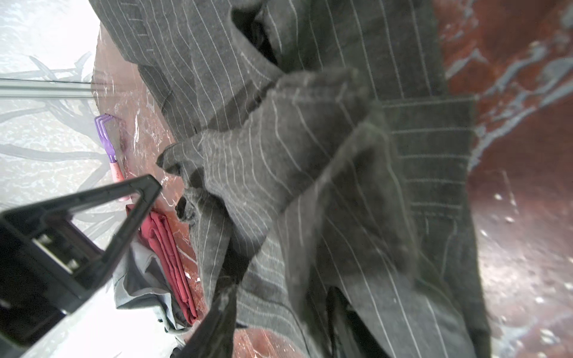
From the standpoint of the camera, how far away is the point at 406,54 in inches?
3.94

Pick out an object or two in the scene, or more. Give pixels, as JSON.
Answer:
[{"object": "counter", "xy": [521, 217]}]

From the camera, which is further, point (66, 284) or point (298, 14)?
point (66, 284)

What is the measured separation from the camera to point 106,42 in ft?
1.202

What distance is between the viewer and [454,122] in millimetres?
93

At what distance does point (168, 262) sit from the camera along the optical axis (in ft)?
1.319

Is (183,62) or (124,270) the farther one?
(124,270)

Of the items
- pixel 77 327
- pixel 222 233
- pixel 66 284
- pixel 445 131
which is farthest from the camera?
pixel 77 327

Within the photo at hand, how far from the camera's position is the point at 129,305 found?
370mm

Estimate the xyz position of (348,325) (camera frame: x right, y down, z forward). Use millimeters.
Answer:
(23, 46, 67)

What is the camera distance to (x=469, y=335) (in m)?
0.113

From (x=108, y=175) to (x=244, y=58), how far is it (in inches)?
26.81

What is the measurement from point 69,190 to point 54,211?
1.869ft

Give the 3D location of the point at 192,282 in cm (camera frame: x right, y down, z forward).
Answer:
(-17.2, 19.0, 40.0)

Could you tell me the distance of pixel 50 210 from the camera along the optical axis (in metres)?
0.127

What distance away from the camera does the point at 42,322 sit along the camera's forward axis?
11.6 cm

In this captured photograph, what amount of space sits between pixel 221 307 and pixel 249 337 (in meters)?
0.281

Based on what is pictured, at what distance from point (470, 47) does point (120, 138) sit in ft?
1.949
